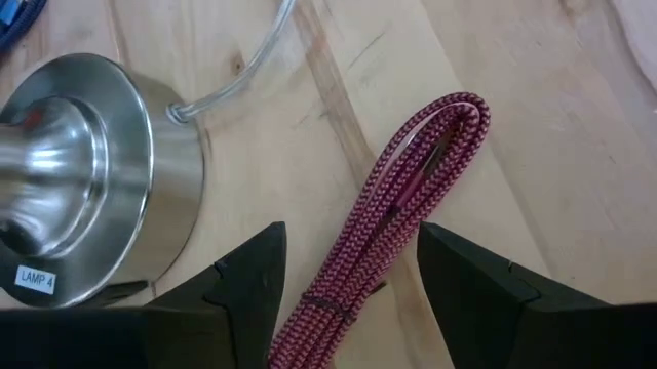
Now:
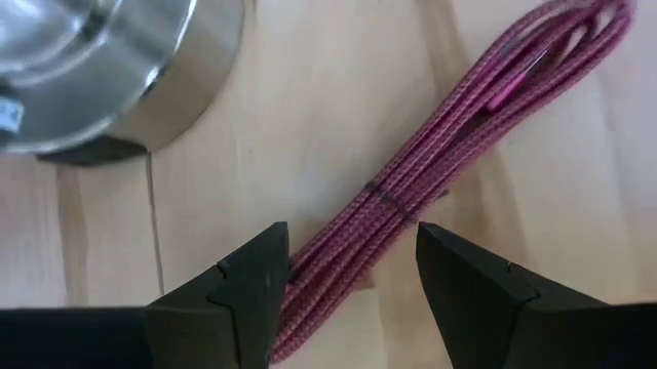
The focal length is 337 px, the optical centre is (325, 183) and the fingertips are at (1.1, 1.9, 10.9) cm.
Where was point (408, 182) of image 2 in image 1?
[340, 282]
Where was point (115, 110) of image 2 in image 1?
[118, 260]
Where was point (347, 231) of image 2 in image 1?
[296, 335]
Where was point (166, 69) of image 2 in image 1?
[148, 200]
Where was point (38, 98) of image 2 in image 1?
[67, 264]
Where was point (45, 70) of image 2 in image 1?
[72, 241]
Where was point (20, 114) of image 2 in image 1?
[53, 280]
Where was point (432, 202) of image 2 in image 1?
[367, 297]
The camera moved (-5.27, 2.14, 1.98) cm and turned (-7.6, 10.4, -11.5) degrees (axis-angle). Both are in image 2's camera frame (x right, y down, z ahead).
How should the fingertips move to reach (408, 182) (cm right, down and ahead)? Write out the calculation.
In image 1: (340, 282)
Lens distortion: small
Without the rotation = (340, 282) rotated by (7.6, -10.4, 11.5) degrees = (264, 231)
Disparity in x = 264 - 408 = -144 px
Pixels from centre = 264 - 325 = -61 px
Depth = (focal length × move right - pixels from centre × move ahead) / disparity = (337 × (-5.27) - (-61) × 1.98) / (-144) = (-1775.99 - (-120.78)) / (-144) = -1655.21 / (-144) = 11.5 cm
Right of the camera = (x - centre x) × depth / focal length = (408 - 325) × 11.5 / 337 = 2.8 cm
Down from the camera = (y - centre y) × depth / focal length = (182 - 183) × 11.5 / 337 = 0.0 cm
From the fingertips = (right, down, depth) - fingertips = (2.8, 0.0, 11.5) - (1.1, 1.9, 10.9) = (1.7, -1.9, 0.6) cm
Between the fingers? maybe
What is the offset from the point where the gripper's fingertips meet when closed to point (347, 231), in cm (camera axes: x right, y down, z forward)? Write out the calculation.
In image 1: (296, 335)
Lens distortion: small
Without the rotation = (296, 335) rotated by (7.6, -10.4, 11.5) degrees = (210, 274)
Disparity in x = 210 - 347 = -137 px
Pixels from centre = 210 - 325 = -115 px
Depth = (focal length × move right - pixels from centre × move ahead) / disparity = (337 × (-5.27) - (-115) × 1.98) / (-137) = (-1775.99 - (-227.7)) / (-137) = -1548.29 / (-137) = 11.3 cm
Right of the camera = (x - centre x) × depth / focal length = (347 - 325) × 11.3 / 337 = 0.7 cm
Down from the camera = (y - centre y) × depth / focal length = (231 - 183) × 11.3 / 337 = 1.6 cm
From the fingertips = (right, down, depth) - fingertips = (0.7, 1.6, 11.3) - (1.1, 1.9, 10.9) = (-0.4, -0.3, 0.4) cm
Between the fingers? yes
